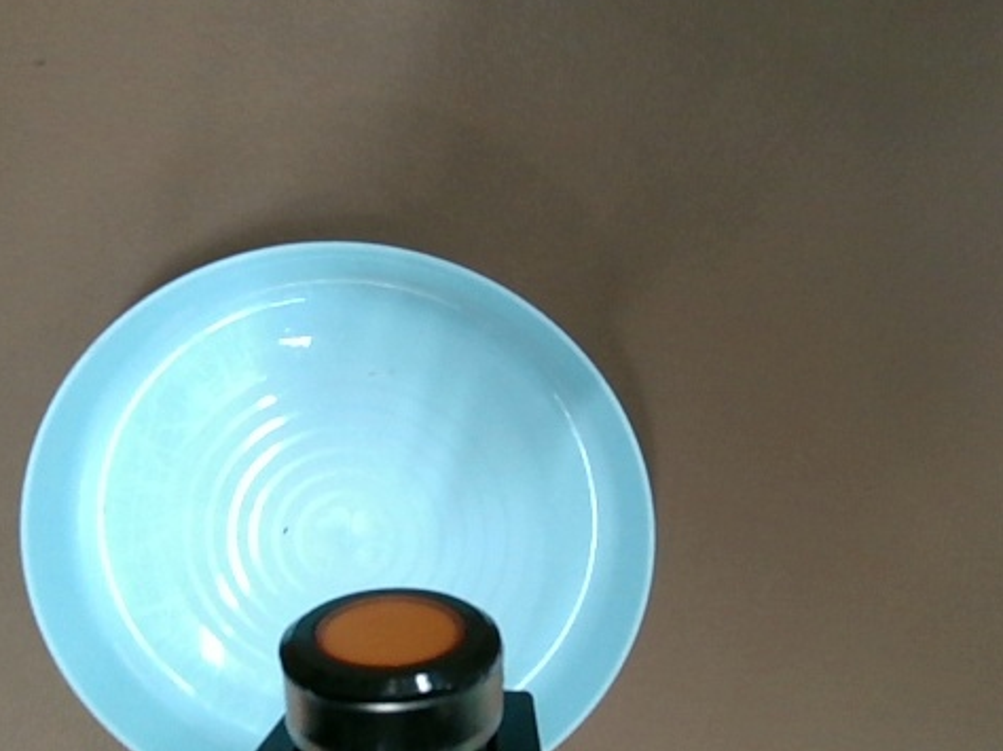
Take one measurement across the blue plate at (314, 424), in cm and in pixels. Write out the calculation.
True size ≈ 18.1 cm
Opposite edges: (22, 523), (647, 480)
Apparent size = √((647 - 22)² + (523 - 480)²) = 626 px
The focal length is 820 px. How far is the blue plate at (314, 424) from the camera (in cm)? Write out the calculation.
Distance from the camera = focal length · true size / apparent size = 820 · 18.1 / 626 = 23.7 cm
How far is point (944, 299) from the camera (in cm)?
24.9
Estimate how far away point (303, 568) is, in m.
0.255
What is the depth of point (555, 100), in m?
0.226
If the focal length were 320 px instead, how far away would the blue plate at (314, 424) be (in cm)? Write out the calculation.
Distance from the camera = focal length · true size / apparent size = 320 · 18.1 / 626 = 9.3 cm
